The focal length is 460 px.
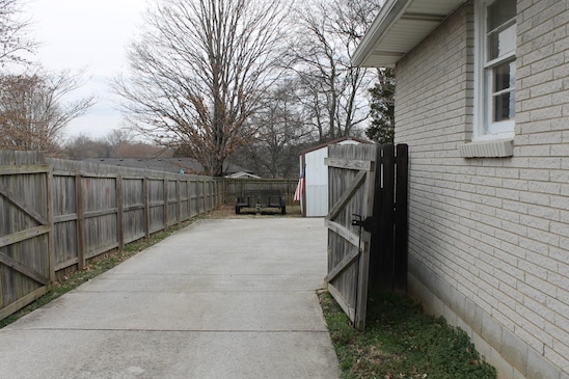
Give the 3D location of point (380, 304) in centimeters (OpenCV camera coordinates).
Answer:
(115, 138, 547)

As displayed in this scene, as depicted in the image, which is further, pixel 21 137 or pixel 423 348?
pixel 21 137

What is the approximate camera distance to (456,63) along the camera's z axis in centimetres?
444

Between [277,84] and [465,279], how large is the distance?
94.1 feet

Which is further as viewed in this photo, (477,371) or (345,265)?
(345,265)

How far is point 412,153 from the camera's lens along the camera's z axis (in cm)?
593

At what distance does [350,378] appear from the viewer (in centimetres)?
366

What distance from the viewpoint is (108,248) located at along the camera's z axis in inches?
349

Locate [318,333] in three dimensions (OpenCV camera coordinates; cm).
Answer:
(35, 149, 472)

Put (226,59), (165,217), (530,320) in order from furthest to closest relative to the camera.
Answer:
1. (226,59)
2. (165,217)
3. (530,320)

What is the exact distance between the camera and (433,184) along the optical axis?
509 centimetres

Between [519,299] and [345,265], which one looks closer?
[519,299]

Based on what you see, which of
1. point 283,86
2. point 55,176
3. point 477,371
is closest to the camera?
point 477,371

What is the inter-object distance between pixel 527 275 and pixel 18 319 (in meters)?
5.14

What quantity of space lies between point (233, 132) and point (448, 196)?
2335 centimetres

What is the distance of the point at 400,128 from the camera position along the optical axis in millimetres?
6591

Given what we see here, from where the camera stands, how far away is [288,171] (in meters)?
41.8

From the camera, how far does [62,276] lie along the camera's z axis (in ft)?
22.8

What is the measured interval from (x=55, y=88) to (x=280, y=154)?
21368mm

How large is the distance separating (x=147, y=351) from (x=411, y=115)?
4213 millimetres

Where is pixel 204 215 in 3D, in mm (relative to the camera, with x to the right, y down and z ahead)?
(-3361, 1085, 19192)

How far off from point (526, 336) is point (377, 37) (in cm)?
371

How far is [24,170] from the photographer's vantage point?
5624mm
